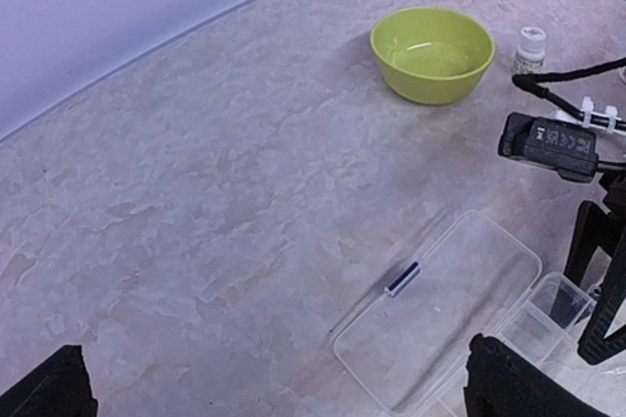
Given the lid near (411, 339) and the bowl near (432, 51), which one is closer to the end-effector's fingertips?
the lid

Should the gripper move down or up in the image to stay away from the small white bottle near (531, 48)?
down

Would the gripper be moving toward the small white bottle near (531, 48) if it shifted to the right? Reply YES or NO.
YES

